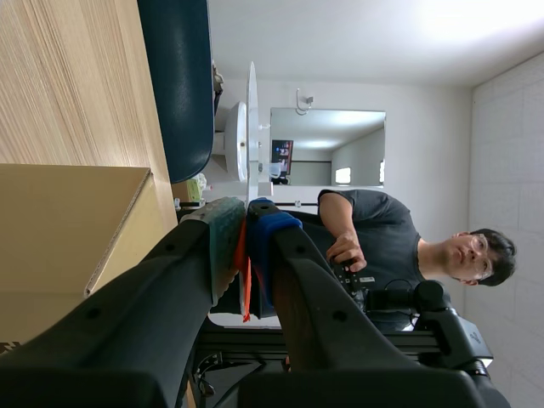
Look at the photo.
Q: Quick one: depth of pixel (399, 119)? In m, please.
A: 2.55 m
Q: Quick one: depth of pixel (111, 116)? In m, please.
A: 0.37 m
Q: Quick one: depth of pixel (89, 155)? In m, please.
A: 0.32 m
Q: Quick one: depth of pixel (281, 58)? In m, please.
A: 2.19 m
Q: Quick one: depth of pixel (531, 380)? In m, please.
A: 1.95 m
